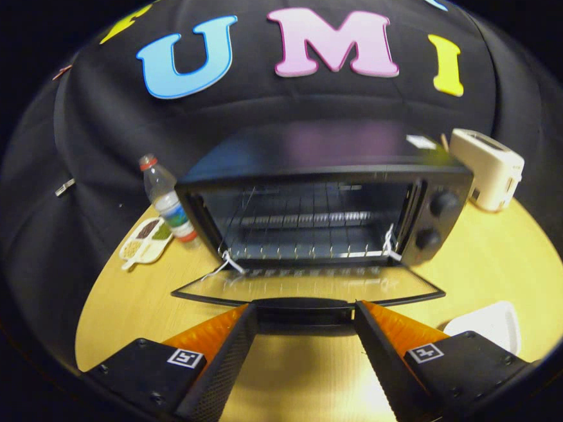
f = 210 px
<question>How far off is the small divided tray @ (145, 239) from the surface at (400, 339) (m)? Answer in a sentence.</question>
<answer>A string stretched from the surface at (400, 339) to the small divided tray @ (145, 239) would measure 0.518 metres.</answer>
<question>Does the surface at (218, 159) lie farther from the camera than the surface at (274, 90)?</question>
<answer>No.</answer>
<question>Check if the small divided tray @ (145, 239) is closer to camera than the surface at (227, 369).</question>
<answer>No.</answer>
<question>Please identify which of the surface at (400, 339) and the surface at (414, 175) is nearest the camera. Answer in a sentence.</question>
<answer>From the camera's viewpoint, the closer of the surface at (400, 339) and the surface at (414, 175) is the surface at (400, 339).</answer>
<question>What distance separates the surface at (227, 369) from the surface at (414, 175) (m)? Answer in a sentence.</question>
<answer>The segment joining the surface at (227, 369) and the surface at (414, 175) has a length of 0.224 metres.</answer>
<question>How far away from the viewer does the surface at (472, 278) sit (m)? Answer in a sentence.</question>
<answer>The surface at (472, 278) appears at a camera distance of 0.223 metres.</answer>
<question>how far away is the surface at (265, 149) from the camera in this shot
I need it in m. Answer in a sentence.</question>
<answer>Measured from the camera, the surface at (265, 149) is 0.247 metres away.</answer>
